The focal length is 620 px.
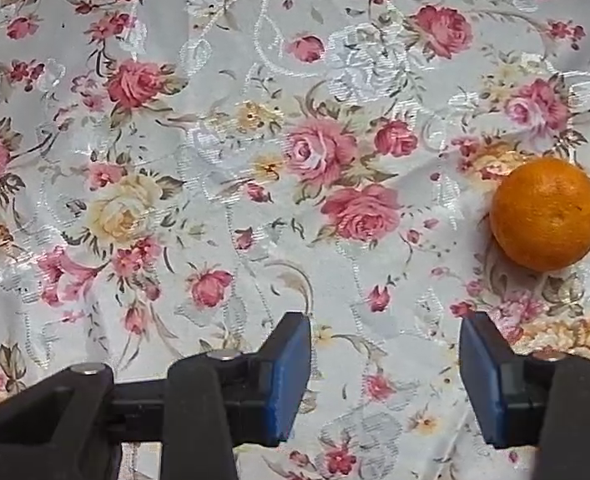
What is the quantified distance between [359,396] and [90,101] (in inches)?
6.42

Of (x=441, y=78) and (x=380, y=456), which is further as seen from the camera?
(x=441, y=78)

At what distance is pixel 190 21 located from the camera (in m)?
0.26

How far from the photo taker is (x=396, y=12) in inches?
10.09

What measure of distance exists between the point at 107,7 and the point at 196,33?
0.05 meters

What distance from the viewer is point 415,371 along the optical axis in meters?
0.24

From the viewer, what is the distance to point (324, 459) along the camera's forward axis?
0.759ft

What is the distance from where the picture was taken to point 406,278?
0.24m

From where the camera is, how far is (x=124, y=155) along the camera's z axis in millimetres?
250

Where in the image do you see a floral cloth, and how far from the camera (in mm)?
[215, 106], 252 mm

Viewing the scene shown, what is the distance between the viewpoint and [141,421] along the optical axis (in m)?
0.10

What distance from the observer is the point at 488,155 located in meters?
0.25

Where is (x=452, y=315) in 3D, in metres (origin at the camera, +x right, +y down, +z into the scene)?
(0.061, 0.030, 0.239)

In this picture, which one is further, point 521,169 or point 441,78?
point 441,78

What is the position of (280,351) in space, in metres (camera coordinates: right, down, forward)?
(-0.003, 0.022, 0.122)

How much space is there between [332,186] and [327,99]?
37 mm

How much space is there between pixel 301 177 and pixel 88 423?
0.565 feet

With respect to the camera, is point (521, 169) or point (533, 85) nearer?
point (521, 169)
